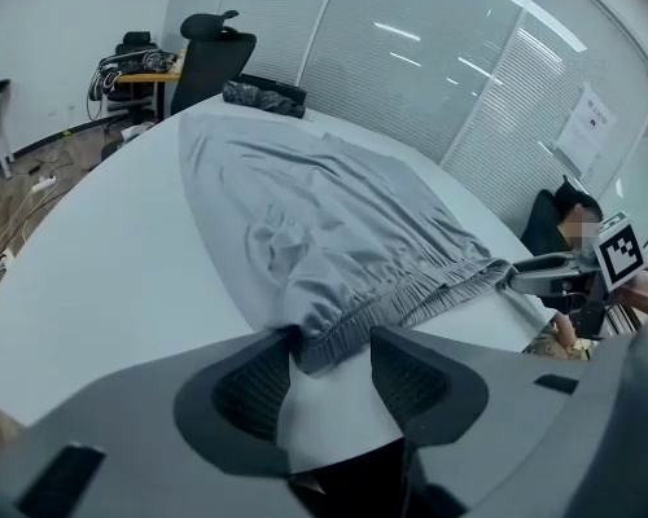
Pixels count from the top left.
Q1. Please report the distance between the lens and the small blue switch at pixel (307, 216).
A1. This photo doesn't show any small blue switch.

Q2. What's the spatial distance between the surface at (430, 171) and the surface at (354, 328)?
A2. Straight line: 27.2 in.

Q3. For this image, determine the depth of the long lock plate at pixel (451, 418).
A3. I can't tell, because I don't see any long lock plate.

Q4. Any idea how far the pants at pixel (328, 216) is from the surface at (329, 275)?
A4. Just about 3.4 in.

